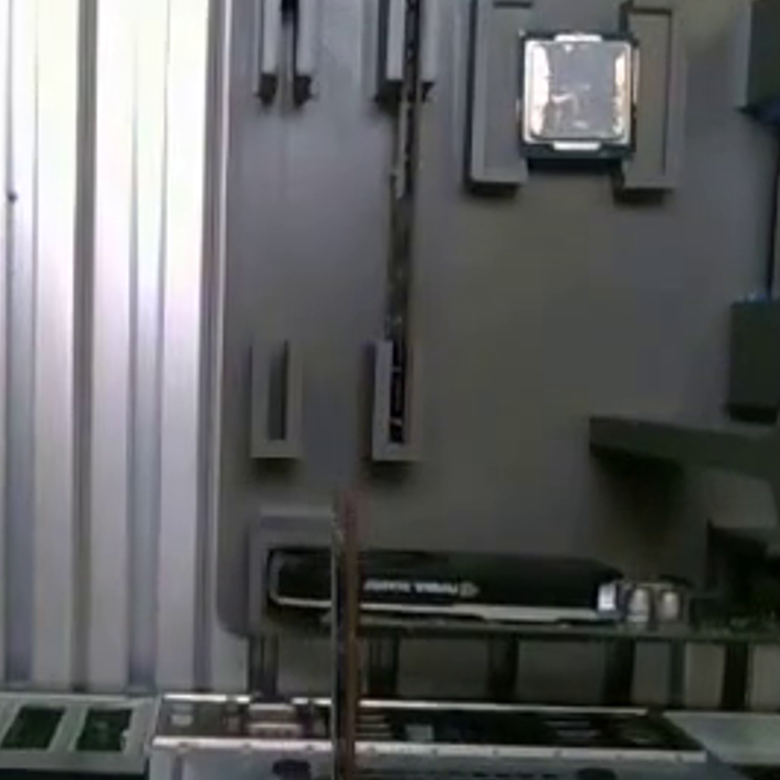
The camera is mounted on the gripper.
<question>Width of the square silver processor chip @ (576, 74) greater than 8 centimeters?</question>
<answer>No</answer>
